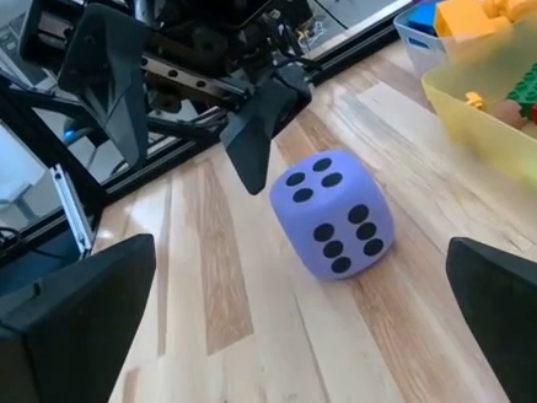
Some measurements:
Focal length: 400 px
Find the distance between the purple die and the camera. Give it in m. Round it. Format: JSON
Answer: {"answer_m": 0.29}
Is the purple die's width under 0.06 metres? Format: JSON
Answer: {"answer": false}
